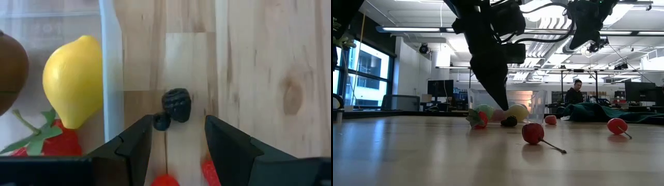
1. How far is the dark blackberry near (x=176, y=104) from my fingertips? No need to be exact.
That's about 17 mm.
